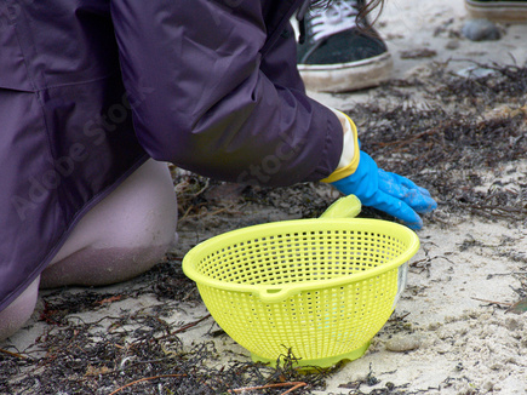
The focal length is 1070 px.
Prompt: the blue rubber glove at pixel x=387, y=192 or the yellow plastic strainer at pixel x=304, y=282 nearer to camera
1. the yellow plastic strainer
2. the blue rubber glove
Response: 1. the yellow plastic strainer

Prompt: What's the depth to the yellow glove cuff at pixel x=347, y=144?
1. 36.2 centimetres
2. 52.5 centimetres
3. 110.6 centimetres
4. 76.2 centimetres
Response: 3. 110.6 centimetres

